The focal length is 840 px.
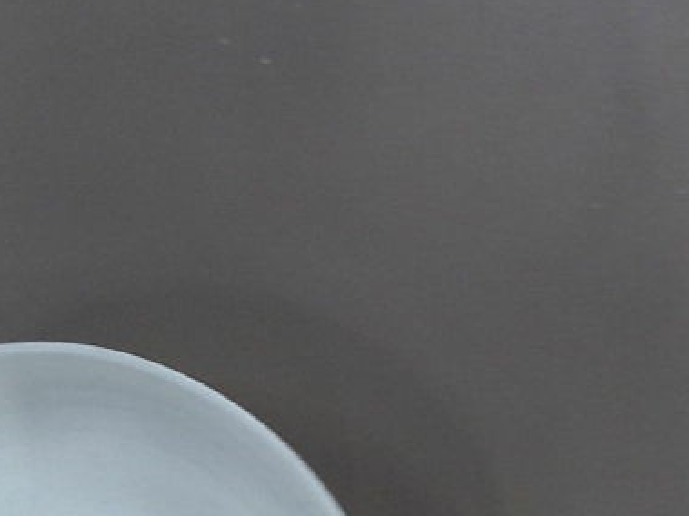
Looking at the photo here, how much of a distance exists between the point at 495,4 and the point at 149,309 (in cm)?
13.9

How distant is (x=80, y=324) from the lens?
26.5 centimetres

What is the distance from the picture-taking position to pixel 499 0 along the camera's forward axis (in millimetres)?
257

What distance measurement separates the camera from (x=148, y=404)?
0.241 metres

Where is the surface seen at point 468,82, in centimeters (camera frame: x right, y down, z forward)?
(3.7, -5.2, 25.4)

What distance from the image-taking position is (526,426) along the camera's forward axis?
23.6 centimetres

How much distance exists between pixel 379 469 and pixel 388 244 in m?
0.067

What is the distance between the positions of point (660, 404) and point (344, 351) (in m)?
0.092

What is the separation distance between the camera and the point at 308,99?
10.33 inches

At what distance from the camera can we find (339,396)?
247mm

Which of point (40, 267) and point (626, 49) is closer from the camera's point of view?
point (626, 49)

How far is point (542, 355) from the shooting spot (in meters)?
0.238

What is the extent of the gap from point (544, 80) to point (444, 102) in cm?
3.0

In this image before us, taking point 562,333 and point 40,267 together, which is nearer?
point 562,333

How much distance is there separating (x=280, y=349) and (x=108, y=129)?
0.089 metres

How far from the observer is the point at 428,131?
0.833ft

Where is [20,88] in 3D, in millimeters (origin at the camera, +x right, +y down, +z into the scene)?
(-103, -54, 281)

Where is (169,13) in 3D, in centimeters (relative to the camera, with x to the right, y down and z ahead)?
(-5.4, -7.6, 27.5)

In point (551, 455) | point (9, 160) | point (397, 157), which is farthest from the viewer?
point (9, 160)

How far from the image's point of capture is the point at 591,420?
23.3cm

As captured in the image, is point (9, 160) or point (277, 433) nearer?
point (277, 433)

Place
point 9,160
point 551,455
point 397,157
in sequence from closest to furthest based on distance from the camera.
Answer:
point 551,455, point 397,157, point 9,160

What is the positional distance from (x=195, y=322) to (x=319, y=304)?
38mm
